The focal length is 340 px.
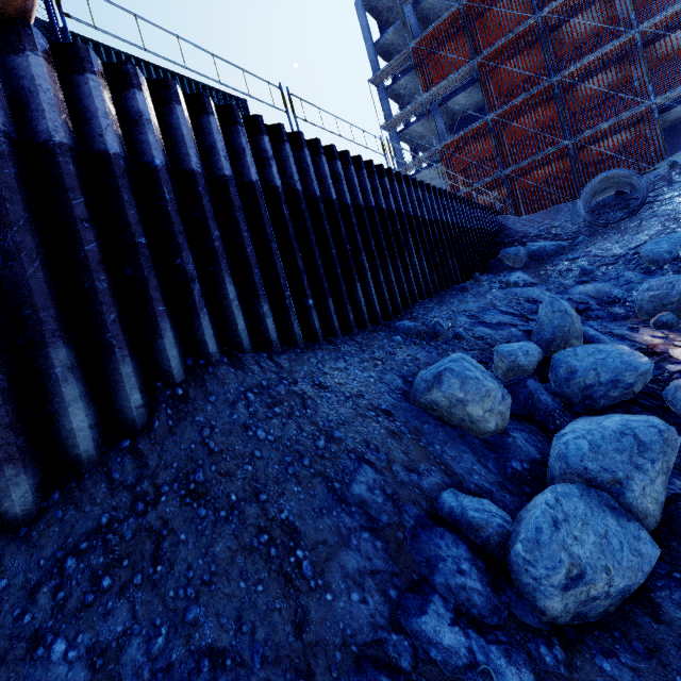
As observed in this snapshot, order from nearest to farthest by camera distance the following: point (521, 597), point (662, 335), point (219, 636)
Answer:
1. point (219, 636)
2. point (521, 597)
3. point (662, 335)

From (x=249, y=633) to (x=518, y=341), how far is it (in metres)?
6.52

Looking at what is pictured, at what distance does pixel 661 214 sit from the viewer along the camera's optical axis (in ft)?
39.6

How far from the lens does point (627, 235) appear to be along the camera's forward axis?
39.2 feet

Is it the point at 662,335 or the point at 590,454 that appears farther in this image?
the point at 662,335

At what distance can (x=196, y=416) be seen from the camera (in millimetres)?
3713

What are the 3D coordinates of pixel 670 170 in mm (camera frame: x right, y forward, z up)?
(13979, 14406, 7181)

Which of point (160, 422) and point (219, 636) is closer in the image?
point (219, 636)

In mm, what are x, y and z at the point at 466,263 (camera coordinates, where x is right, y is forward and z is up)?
(4698, 12688, 2875)

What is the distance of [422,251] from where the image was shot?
998 cm

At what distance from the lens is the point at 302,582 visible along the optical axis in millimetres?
2705

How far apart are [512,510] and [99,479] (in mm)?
4060

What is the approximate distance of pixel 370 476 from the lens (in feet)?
11.7

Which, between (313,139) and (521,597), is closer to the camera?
(521,597)

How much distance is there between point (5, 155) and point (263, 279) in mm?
2970

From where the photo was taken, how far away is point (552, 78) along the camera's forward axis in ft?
70.4

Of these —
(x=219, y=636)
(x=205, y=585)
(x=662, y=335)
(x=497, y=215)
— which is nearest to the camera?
(x=219, y=636)

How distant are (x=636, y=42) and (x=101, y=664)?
1280 inches

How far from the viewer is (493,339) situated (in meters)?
7.02

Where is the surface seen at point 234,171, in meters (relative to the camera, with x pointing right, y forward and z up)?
(-1.64, 5.28, 2.61)

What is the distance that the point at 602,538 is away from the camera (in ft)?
9.55

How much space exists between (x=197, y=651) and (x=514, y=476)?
342cm

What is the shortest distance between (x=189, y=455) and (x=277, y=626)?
1.66m
